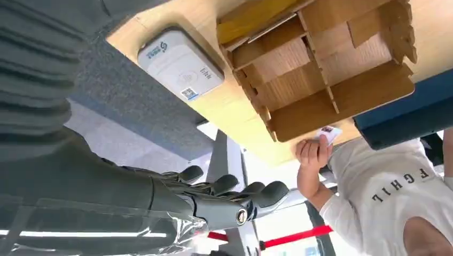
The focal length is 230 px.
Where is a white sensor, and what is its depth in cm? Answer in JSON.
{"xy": [180, 65], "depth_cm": 34.9}
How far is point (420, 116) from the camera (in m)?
0.461
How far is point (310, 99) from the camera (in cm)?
36.0
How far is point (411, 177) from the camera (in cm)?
77.7
